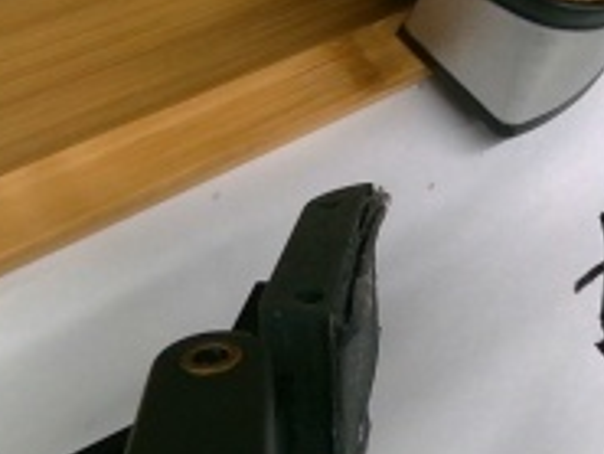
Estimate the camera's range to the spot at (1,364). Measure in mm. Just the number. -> 180
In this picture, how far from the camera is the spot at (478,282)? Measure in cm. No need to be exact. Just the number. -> 19
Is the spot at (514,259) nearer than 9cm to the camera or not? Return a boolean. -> False
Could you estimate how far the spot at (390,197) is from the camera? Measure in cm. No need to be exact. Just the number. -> 20
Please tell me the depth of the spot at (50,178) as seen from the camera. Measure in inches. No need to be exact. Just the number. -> 7
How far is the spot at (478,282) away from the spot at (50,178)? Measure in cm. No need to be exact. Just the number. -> 11
